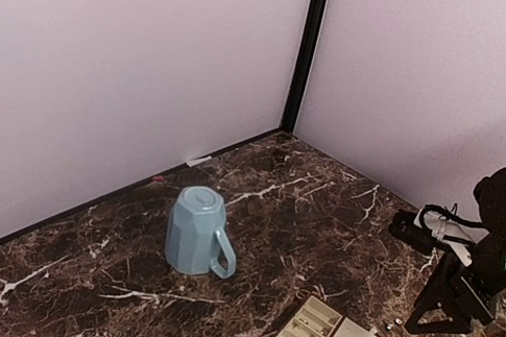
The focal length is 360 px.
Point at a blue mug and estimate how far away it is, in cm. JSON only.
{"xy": [196, 231], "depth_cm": 45.9}
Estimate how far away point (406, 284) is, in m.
0.533
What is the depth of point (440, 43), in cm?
62.3
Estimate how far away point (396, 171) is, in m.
0.810
